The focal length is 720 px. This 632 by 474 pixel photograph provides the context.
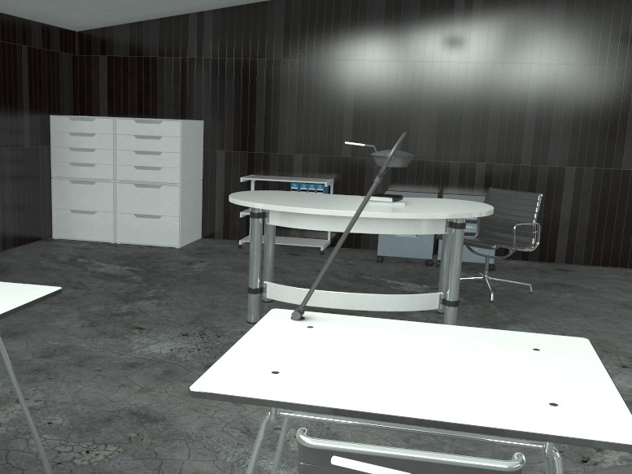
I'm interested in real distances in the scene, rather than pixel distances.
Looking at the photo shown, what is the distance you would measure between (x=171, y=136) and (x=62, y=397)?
371 cm

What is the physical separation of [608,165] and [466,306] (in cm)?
236

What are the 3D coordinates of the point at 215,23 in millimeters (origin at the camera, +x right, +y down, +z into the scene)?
(-958, -2024, 6809)

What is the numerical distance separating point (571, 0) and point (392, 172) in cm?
211

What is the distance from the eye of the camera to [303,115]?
678cm

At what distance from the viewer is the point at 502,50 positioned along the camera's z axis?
6.38 m

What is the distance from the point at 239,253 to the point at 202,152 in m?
1.17

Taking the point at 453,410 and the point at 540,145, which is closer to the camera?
the point at 453,410

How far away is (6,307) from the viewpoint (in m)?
2.06

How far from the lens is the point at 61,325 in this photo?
4094 millimetres

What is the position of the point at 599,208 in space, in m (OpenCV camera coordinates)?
(2.50, -0.25, 6.44)

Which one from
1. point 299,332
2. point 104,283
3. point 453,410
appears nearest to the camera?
point 453,410

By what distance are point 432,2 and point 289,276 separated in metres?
2.82

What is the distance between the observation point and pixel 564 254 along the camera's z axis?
6567mm

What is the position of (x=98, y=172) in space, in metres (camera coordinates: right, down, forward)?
(-2.01, -0.59, 6.61)

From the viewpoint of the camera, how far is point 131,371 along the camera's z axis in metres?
3.43

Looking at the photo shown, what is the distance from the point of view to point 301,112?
6.78m

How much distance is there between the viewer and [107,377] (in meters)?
3.34

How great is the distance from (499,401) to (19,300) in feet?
4.66

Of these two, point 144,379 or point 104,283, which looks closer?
point 144,379

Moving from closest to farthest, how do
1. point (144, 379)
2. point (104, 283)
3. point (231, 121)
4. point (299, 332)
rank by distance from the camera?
1. point (299, 332)
2. point (144, 379)
3. point (104, 283)
4. point (231, 121)

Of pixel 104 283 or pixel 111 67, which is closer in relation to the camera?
pixel 104 283

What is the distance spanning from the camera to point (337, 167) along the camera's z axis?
6797 mm
